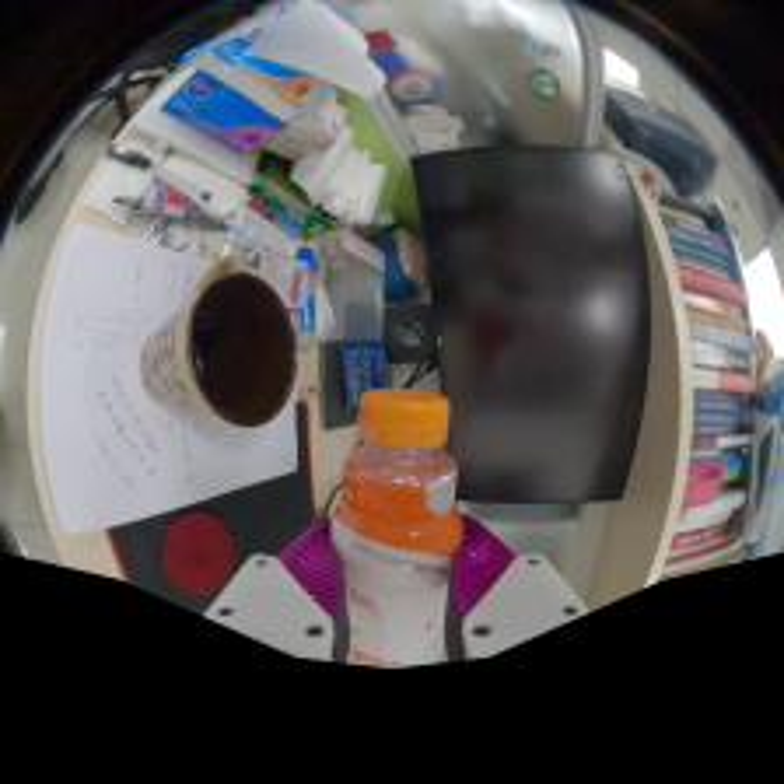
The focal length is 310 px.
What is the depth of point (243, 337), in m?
0.204
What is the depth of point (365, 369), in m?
0.471
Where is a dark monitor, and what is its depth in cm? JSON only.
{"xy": [537, 309], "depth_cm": 36.5}
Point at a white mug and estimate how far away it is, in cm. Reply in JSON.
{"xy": [232, 351], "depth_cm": 20.9}
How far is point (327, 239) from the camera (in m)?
0.370
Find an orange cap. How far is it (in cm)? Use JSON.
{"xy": [404, 421], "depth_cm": 10.0}
